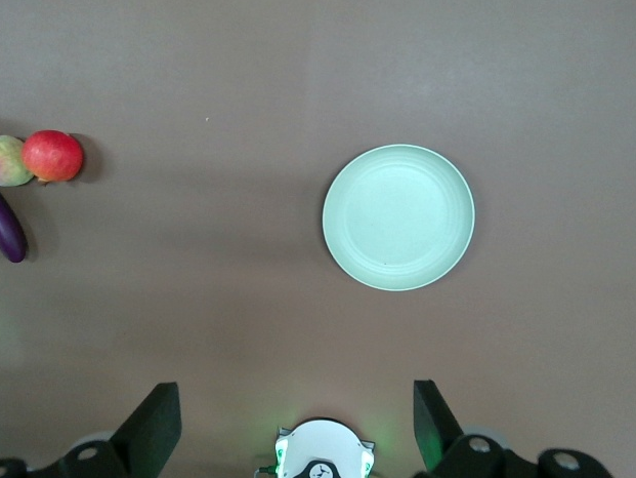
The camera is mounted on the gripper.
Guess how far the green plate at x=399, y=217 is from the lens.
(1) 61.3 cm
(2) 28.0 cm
1

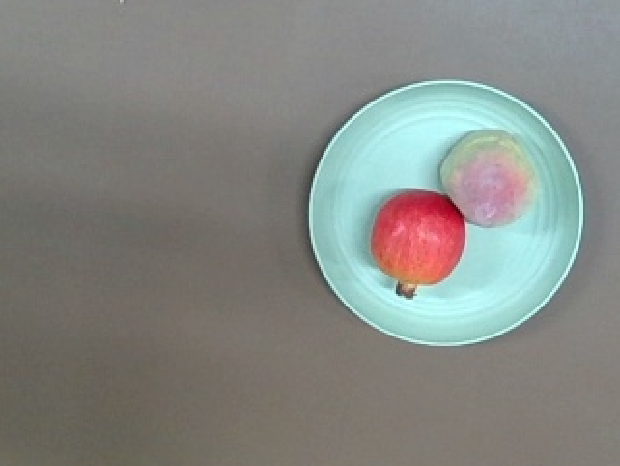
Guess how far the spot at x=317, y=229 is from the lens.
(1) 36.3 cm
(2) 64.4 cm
2

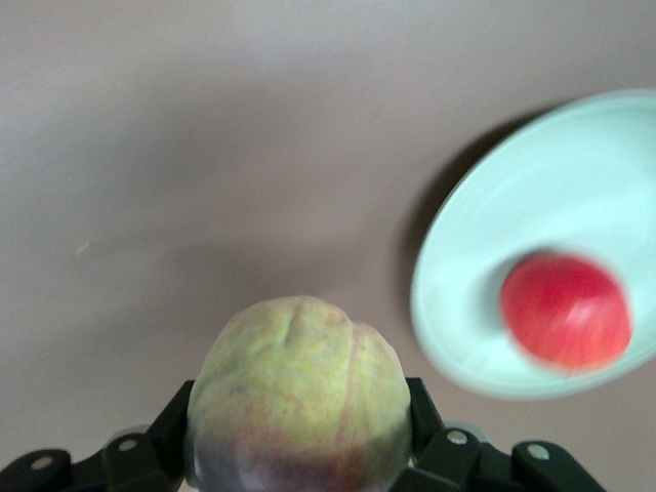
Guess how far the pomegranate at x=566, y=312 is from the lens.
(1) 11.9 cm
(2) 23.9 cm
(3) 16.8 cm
2

